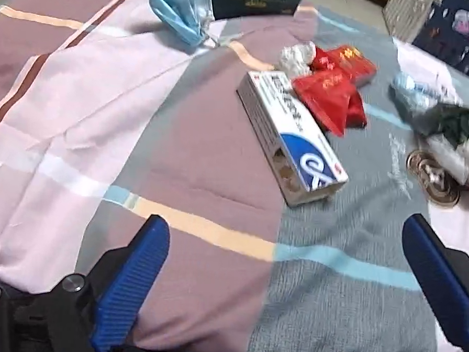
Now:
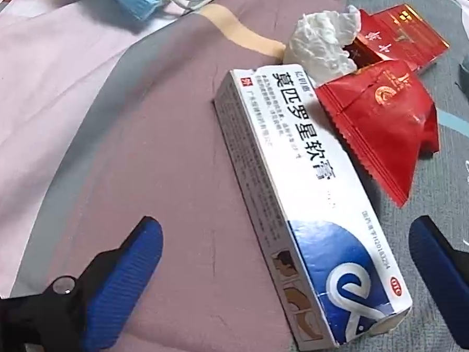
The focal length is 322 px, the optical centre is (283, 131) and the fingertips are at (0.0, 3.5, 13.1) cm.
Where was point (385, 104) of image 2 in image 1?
[328, 89]
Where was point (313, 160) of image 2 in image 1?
[291, 111]
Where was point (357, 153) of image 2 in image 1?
[313, 111]
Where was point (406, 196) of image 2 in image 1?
[342, 133]
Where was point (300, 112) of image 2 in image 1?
[284, 92]
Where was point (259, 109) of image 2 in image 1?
[264, 89]
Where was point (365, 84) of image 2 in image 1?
[316, 79]
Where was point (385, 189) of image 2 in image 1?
[330, 128]
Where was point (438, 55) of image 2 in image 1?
[370, 74]
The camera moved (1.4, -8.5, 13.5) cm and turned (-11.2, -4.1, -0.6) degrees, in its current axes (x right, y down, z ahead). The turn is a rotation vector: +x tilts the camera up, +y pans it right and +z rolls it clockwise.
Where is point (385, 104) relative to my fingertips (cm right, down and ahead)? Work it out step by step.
In image 1: (328, 89)
Lens distortion: small
Without the rotation = (328, 89) rotated by (11.2, 4.1, 0.6) degrees = (355, 22)
Shift in y = 22 - 104 = -82 px
Pixels from centre = 22 - 131 = -109 px
Depth = (focal length * move down - pixels from centre * move ahead) / shift = (322 * (-8.5) - (-109) * 13.5) / (-82) = (-2737 - (-1471.5)) / (-82) = -1265.5 / (-82) = 15.4 cm
Right of the camera: about 5.1 cm
Down from the camera: about -1.3 cm
Offset = (right, down, depth) - fingertips = (5.1, -1.3, 15.4) - (0.0, 3.5, 13.1) = (5.1, -4.8, 2.3) cm
Between the fingers? no
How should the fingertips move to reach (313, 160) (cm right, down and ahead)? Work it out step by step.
In image 1: (291, 111)
Lens distortion: small
Without the rotation = (291, 111) rotated by (11.2, 4.1, 0.6) degrees = (315, 46)
Shift in y = 46 - 160 = -114 px
Pixels from centre = 46 - 131 = -85 px
Depth = (focal length * move down - pixels from centre * move ahead) / shift = (322 * (-8.5) - (-85) * 13.5) / (-114) = (-2737 - (-1147.5)) / (-114) = -1589.5 / (-114) = 13.9 cm
Right of the camera = (x - centre x) * depth / focal length = (313 - 283) * 13.9 / 322 = 1.3 cm
Down from the camera = (y - centre y) * depth / focal length = (160 - 131) * 13.9 / 322 = 1.3 cm
Offset = (right, down, depth) - fingertips = (1.3, 1.3, 13.9) - (0.0, 3.5, 13.1) = (1.3, -2.2, 0.8) cm
Between the fingers? no
